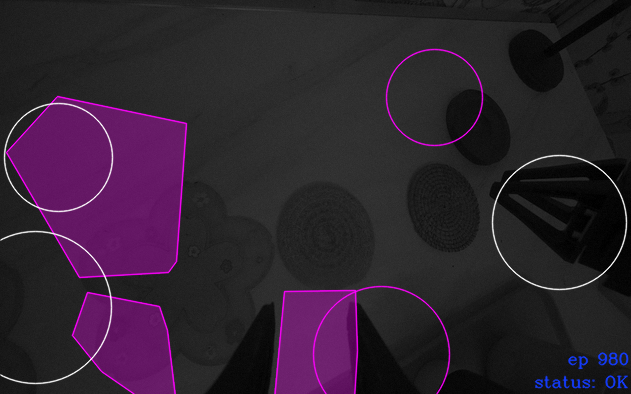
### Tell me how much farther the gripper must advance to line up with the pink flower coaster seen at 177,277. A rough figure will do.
Roughly 80 mm.

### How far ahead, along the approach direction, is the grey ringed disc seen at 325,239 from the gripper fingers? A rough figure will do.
Roughly 125 mm.

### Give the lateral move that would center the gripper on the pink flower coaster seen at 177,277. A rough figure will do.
Left 119 mm.

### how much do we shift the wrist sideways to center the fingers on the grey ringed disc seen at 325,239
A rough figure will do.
Right 13 mm.

